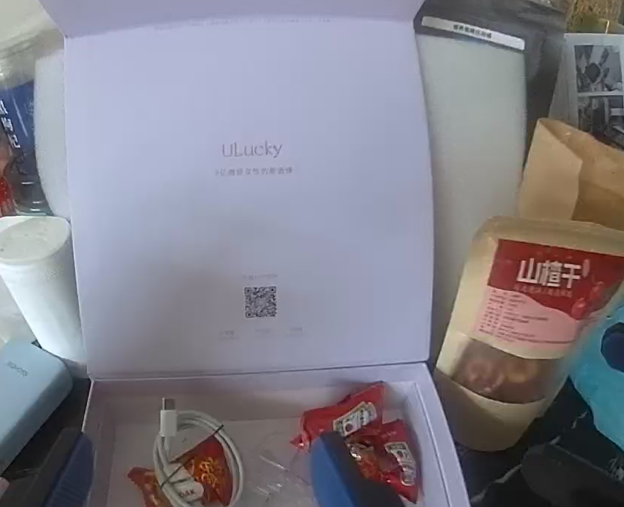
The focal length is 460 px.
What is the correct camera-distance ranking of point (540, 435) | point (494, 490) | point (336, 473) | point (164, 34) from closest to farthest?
1. point (336, 473)
2. point (164, 34)
3. point (494, 490)
4. point (540, 435)

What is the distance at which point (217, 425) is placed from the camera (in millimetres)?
253

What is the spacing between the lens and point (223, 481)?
23.6cm

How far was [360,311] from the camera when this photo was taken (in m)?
0.277

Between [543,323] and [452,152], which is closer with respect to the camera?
[543,323]

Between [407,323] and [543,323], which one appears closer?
[543,323]

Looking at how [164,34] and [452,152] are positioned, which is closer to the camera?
[164,34]

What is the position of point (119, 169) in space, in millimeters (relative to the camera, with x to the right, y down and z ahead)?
(-108, -51, 244)

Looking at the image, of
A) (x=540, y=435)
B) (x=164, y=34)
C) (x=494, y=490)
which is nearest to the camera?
(x=164, y=34)

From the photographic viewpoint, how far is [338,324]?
275 millimetres

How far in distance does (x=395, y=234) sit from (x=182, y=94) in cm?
14.9

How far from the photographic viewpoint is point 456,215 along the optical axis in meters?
0.298

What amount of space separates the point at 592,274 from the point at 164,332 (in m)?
0.259

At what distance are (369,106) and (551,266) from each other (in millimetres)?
138

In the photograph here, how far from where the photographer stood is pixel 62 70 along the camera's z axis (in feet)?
0.773

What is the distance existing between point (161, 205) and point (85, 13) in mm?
126

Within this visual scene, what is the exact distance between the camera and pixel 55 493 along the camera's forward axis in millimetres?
69

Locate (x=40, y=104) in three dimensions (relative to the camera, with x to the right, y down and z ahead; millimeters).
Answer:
(-161, -99, 237)

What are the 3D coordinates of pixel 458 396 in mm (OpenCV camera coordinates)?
(102, 91, 287)

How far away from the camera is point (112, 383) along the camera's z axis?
25.7cm

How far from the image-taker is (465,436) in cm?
29.9

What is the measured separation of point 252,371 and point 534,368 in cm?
18.2

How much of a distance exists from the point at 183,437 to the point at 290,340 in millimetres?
86
